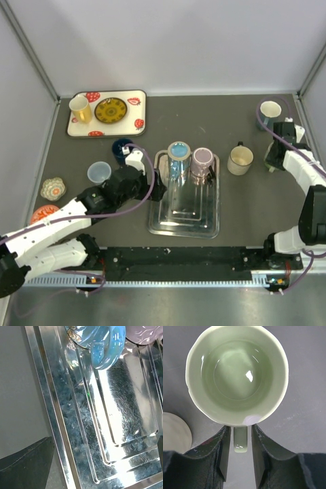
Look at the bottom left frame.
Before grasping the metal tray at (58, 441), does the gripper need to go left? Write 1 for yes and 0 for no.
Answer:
1
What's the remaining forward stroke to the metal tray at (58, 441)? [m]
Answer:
Approximately 0.059 m
